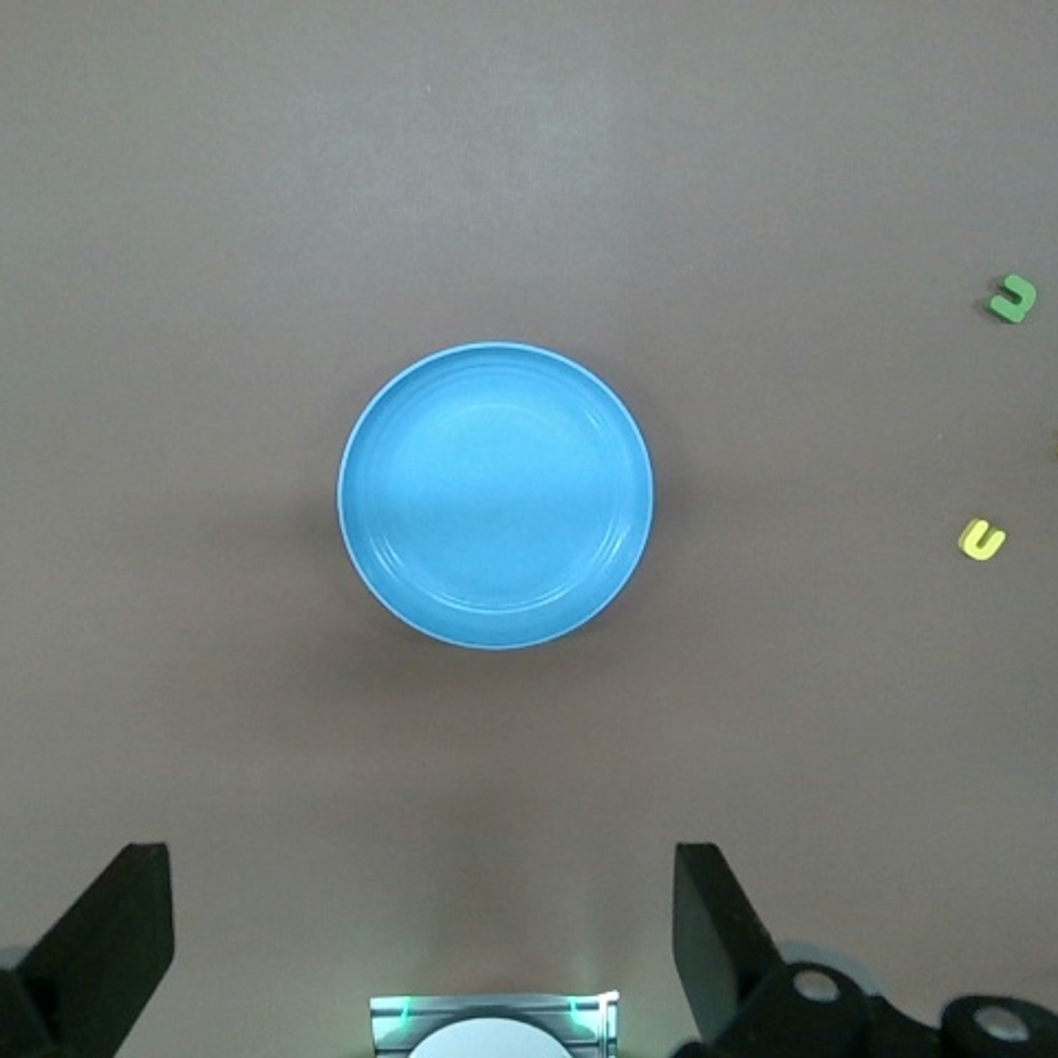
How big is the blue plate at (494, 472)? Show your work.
Real size ≈ 19.6 cm
Opposite edges: (338, 494), (651, 494)
Size in pixels = 651 - 338 = 313 px
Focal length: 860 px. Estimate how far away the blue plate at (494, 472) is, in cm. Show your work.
Depth = focal length · real size / size in pixels = 860 · 19.6 / 313 = 53.9 cm
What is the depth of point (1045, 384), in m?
0.541
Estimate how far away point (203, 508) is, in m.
0.560
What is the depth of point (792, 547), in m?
0.569
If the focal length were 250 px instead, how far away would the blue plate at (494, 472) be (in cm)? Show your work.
Depth = focal length · real size / size in pixels = 250 · 19.6 / 313 = 15.7 cm
